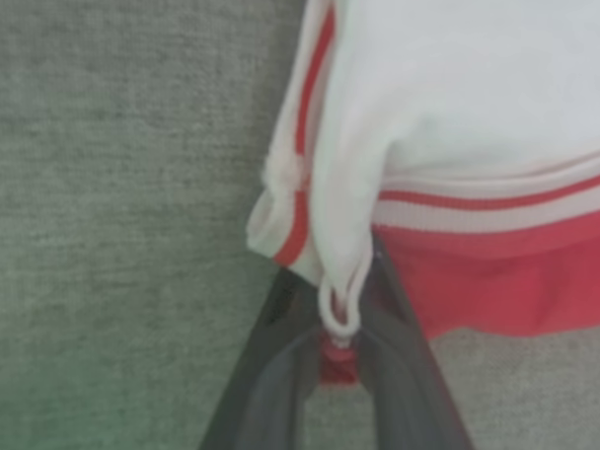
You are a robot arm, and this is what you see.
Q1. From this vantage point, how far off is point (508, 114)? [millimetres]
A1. Relative to the camera, point (508, 114) sits at a depth of 85 mm.

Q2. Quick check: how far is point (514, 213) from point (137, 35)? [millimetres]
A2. The real-world distance between point (514, 213) and point (137, 35) is approximately 76 mm.

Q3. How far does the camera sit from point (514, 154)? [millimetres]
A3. Point (514, 154) has a depth from the camera of 88 mm.

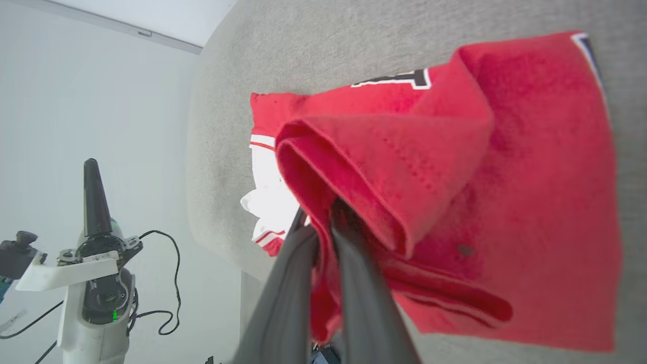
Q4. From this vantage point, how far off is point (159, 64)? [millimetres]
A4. Relative to the camera, point (159, 64) sits at a depth of 841 mm.

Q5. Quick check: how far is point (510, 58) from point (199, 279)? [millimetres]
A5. The real-world distance between point (510, 58) and point (199, 279) is approximately 1101 mm.

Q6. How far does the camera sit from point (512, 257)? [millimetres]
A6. Point (512, 257) has a depth from the camera of 111 mm.

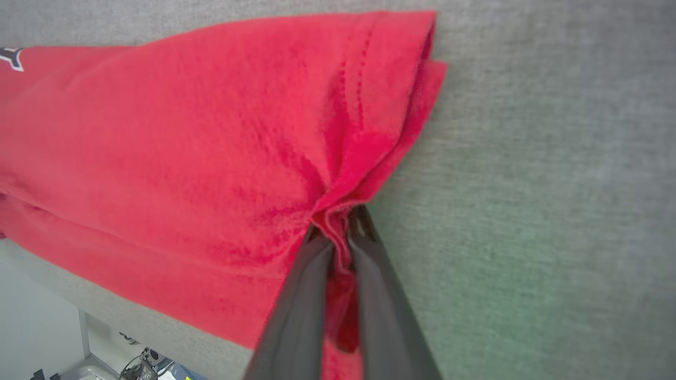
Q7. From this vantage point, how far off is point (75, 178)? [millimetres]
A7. Relative to the camera, point (75, 178) sits at a depth of 148 mm.

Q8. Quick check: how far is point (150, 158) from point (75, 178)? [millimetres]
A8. The real-world distance between point (150, 158) and point (75, 178) is approximately 71 mm.

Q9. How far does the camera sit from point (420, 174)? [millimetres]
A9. Point (420, 174) has a depth from the camera of 87 mm.

